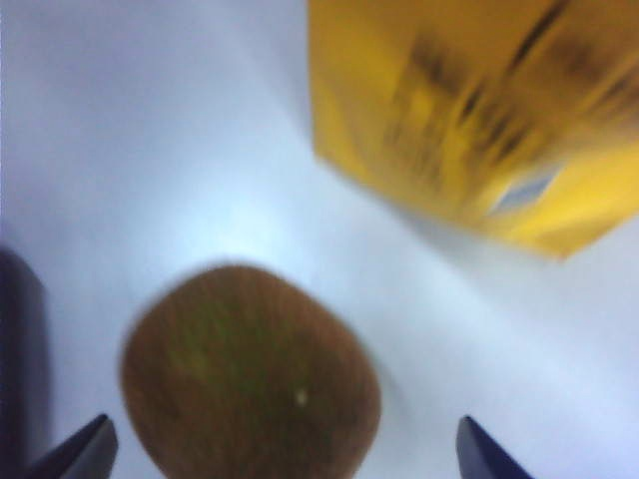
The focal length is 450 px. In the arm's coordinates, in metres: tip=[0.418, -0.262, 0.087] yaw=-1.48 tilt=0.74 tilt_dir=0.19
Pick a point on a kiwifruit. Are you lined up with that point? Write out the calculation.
Kiwifruit: at (247, 384)
Where the gripper would land if it went straight down: (294, 412)
Error right in the image ≈ -0.011 m
Error up in the image ≈ 0.006 m
Image right, in the arm's axes = (cos(yaw), sin(yaw)) = (cos(-1.48), sin(-1.48)) = (0.091, -0.996)
Image up, in the arm's axes = (-sin(yaw), cos(yaw)) = (0.996, 0.091)
Move = error right × image right + error up × image up = -0.011 × (0.091, -0.996) + 0.006 × (0.996, 0.091) = (0.005, 0.012) m
Target = tip + move = (0.418, -0.262) + (0.005, 0.012) = (0.423, -0.250) m
Length of the move = √(0.005² + 0.012²) = 0.013 m
Lined up (within 0.02 m)? 0.013 < 0.02, so yes
